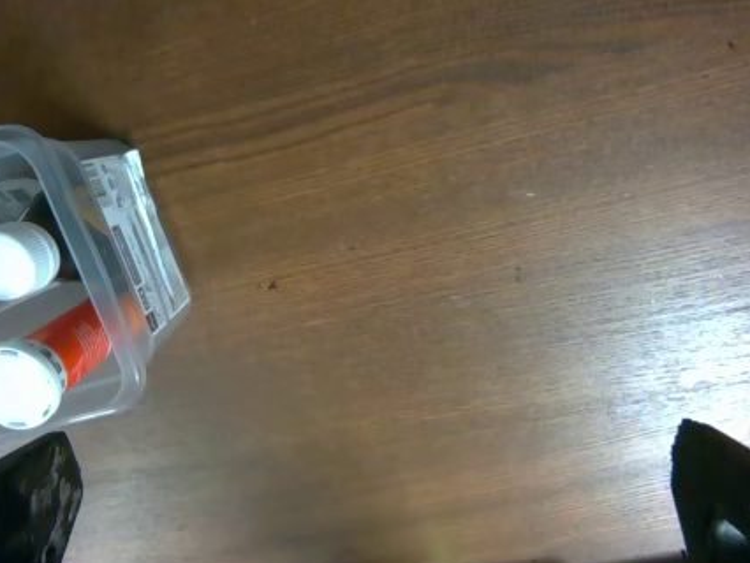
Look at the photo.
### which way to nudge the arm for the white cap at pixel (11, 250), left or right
Left.

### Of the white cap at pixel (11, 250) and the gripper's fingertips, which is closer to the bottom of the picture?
The gripper's fingertips.

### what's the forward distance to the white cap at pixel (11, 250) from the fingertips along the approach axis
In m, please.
0.130 m.

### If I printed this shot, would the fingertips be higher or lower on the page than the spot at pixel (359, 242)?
Lower.

